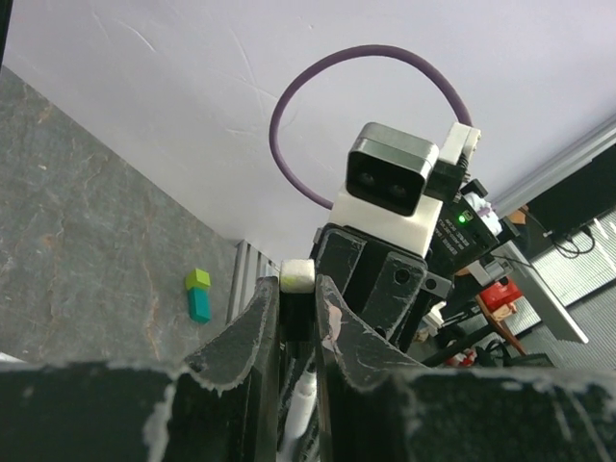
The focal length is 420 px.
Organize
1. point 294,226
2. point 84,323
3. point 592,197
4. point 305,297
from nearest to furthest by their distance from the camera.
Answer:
point 305,297 → point 84,323 → point 294,226 → point 592,197

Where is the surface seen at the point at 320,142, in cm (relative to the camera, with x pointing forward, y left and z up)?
(73.5, -2.1, 15.5)

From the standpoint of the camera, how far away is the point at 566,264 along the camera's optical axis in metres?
4.292

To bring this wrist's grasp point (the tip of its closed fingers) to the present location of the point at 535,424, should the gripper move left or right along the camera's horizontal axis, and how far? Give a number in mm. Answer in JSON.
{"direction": "right", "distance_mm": 21}

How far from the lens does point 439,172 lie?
0.699 feet

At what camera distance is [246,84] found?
2.217 feet

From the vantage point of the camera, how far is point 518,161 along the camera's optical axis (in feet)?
2.560

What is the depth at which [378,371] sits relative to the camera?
7.0 cm

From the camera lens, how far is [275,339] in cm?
10.1

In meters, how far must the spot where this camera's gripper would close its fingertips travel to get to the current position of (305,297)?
0.016

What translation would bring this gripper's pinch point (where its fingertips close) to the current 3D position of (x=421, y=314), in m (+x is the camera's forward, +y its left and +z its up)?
(0.085, -0.067, -0.028)

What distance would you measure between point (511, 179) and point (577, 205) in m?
0.236

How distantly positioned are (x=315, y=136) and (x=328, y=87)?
0.281ft

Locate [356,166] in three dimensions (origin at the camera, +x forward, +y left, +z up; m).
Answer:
(0.219, -0.025, 0.034)

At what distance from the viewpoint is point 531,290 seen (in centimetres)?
97.5

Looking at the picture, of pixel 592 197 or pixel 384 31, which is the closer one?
pixel 384 31

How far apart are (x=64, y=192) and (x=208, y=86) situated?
27.9cm

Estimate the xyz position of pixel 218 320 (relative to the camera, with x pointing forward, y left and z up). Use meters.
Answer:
(0.622, 0.134, -0.135)

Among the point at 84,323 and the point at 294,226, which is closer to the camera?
the point at 84,323

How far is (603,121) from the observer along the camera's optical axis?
0.746 m

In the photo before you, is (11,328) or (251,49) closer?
(11,328)

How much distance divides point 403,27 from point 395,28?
1.3 cm

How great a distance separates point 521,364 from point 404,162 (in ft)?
13.795

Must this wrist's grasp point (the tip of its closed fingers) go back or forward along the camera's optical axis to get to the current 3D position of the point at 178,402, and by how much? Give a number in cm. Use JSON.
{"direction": "back", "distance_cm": 11.3}

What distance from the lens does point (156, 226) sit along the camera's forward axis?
2.117 ft

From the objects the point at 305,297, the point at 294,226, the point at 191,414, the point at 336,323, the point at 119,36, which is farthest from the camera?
the point at 294,226

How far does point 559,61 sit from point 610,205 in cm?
37.5
